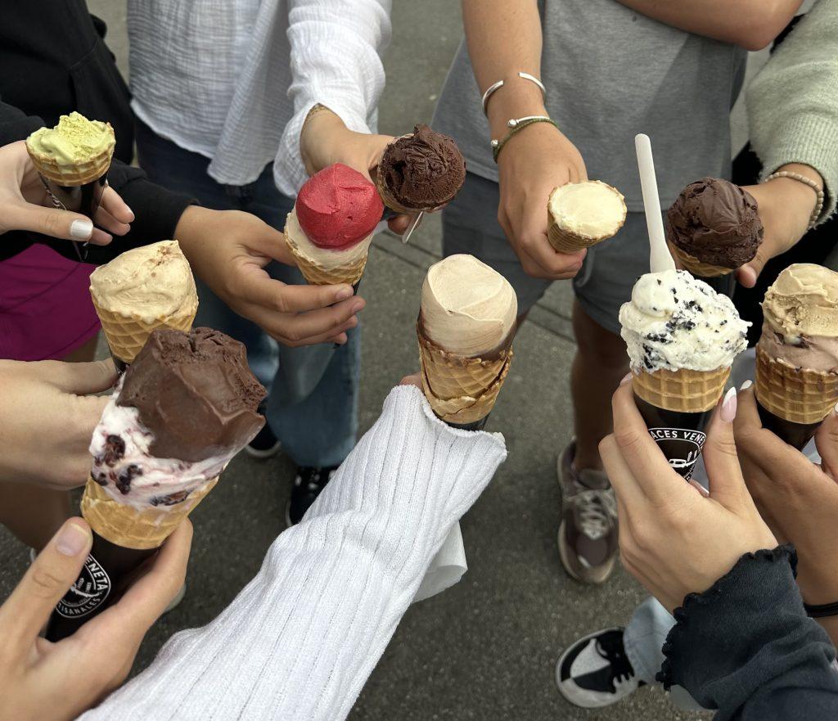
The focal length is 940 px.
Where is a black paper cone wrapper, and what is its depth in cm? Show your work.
Location: (96, 586)
Edges: (47, 640), (129, 548)
Size in pixels = sqrt((129 - 47)^2 + (640 - 548)^2) = 123 px
True size: about 6.4 cm
Distance from the camera = focal length * true size / size in pixels = 940 * 6.4 / 123 = 48.9 cm
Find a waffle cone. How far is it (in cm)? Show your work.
Location: (135, 519)
Edges: (84, 517), (194, 509)
Size in pixels = sqrt((194 - 84)^2 + (517 - 509)^2) = 110 px
True size: about 5.5 cm
Distance from the camera = focal length * true size / size in pixels = 940 * 5.5 / 110 = 47.0 cm
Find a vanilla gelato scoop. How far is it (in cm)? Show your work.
Location: (679, 325)
Edges: (621, 312), (745, 339)
Size in pixels = sqrt((745 - 621)^2 + (339 - 312)^2) = 127 px
True size: about 6.8 cm
Distance from the camera = focal length * true size / size in pixels = 940 * 6.8 / 127 = 50.3 cm
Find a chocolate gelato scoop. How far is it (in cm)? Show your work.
Location: (195, 393)
Edges: (141, 351), (251, 439)
Size in pixels = sqrt((251 - 141)^2 + (439 - 351)^2) = 141 px
True size: about 6.4 cm
Distance from the camera = focal length * true size / size in pixels = 940 * 6.4 / 141 = 42.7 cm
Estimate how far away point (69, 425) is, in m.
0.491
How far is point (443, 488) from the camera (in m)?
0.520
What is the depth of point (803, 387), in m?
0.533
